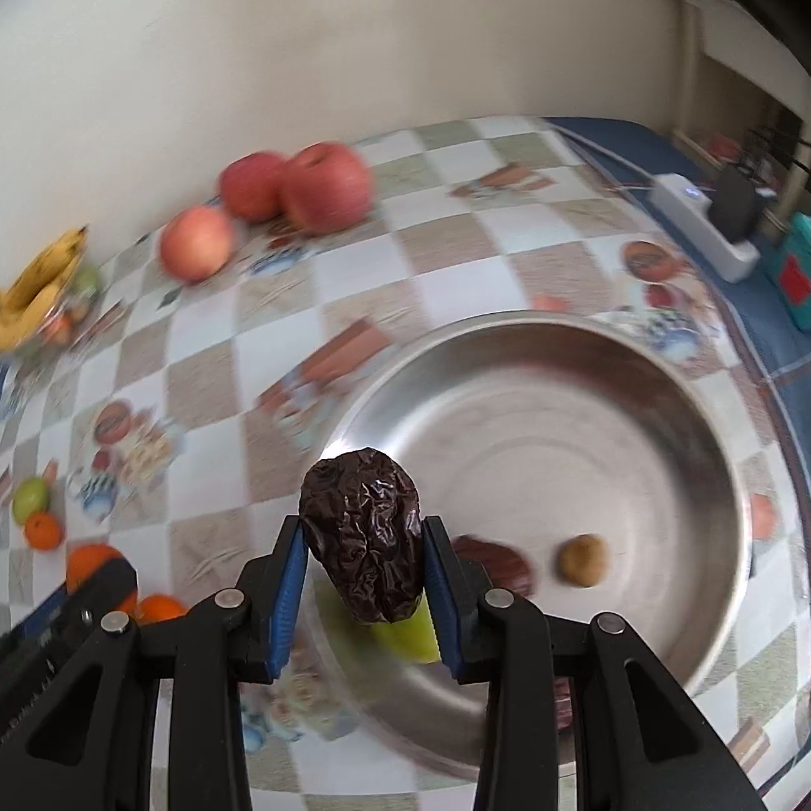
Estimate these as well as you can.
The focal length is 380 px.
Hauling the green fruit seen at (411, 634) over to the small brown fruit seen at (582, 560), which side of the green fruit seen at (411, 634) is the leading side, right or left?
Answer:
Right.
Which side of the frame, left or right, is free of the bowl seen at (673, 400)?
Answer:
Left.
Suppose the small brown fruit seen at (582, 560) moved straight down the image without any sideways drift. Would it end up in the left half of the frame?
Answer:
No.
